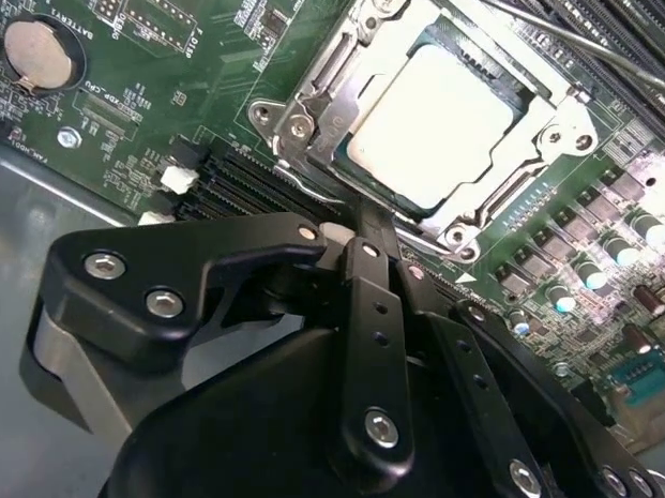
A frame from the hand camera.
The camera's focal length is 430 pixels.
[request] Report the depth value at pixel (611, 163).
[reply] 6 inches
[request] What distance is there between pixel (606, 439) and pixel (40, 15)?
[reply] 7 inches
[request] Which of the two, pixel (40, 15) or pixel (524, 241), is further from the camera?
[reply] pixel (524, 241)
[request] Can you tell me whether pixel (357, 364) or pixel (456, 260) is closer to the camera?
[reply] pixel (357, 364)
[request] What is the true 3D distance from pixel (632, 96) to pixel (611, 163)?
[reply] 1 inch
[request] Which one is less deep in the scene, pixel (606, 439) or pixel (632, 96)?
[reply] pixel (606, 439)
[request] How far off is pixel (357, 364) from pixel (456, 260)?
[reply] 4 inches
